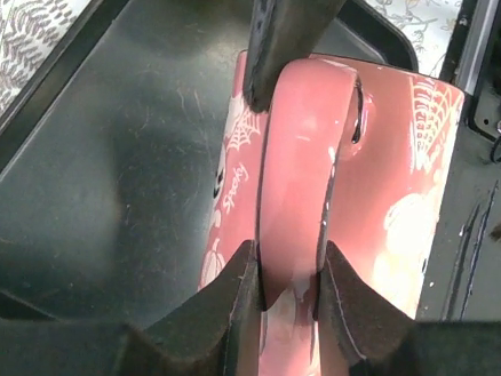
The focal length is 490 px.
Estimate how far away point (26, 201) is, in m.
0.32
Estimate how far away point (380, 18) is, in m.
0.42
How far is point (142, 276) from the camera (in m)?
0.35
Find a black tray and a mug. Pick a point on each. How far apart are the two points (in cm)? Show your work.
Black tray: at (64, 229), depth ~ 32.9 cm
Mug: at (394, 135), depth ~ 15.0 cm
Gap across the image ~ 19.3 cm
Depth gap = 32.9 - 15.0 = 17.9 cm
Distance = sqrt(gap across the image**2 + depth gap**2) = sqrt(19.3**2 + 17.9**2) = 26.3 cm
